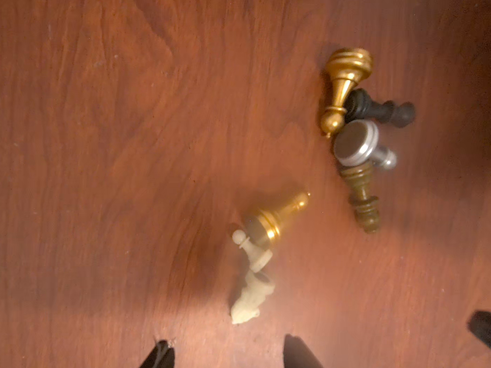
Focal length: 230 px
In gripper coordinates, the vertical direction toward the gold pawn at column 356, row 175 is up.
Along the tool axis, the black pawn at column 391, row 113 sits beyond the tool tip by 91 millimetres.
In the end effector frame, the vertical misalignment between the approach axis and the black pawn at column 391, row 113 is 72 millimetres up.
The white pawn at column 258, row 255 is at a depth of 134 millimetres.
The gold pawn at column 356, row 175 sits 112 millimetres from the gripper's fingertips.
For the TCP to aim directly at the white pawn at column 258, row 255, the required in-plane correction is 15 millimetres to the right and 5 millimetres up.
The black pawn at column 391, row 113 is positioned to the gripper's right.
